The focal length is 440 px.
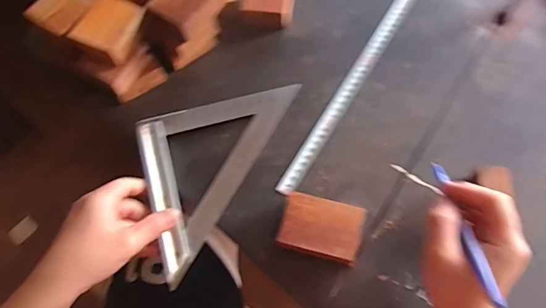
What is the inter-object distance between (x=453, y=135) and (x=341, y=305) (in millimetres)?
227

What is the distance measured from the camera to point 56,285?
1.271ft

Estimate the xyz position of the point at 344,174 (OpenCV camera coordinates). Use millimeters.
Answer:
(80, 22, 491)

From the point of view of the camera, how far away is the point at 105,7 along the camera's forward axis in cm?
48.7

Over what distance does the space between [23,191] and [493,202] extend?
1.46 metres

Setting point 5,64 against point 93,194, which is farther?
point 5,64

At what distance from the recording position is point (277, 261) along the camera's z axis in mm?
457

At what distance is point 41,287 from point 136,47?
0.27 metres

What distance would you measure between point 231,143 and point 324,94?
0.13 metres

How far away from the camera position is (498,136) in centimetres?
49.2

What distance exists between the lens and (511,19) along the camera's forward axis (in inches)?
21.96

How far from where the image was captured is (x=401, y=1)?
57.6cm

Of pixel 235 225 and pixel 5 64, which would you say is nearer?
pixel 235 225

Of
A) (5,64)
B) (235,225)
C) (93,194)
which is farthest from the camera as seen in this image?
(5,64)

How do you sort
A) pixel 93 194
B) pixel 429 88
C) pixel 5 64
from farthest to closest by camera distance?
pixel 5 64
pixel 429 88
pixel 93 194

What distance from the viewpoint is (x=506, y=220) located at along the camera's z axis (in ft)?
1.14

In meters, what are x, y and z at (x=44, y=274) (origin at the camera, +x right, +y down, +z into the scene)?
(-0.205, 0.108, 0.393)

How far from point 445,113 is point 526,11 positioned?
0.19 m

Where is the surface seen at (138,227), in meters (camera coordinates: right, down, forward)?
(-0.131, 0.071, 0.426)

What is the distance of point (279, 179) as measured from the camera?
1.608 feet

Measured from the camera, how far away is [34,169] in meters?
1.45

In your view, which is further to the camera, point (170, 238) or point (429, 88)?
point (429, 88)

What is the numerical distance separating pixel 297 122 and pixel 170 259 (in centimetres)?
20.7
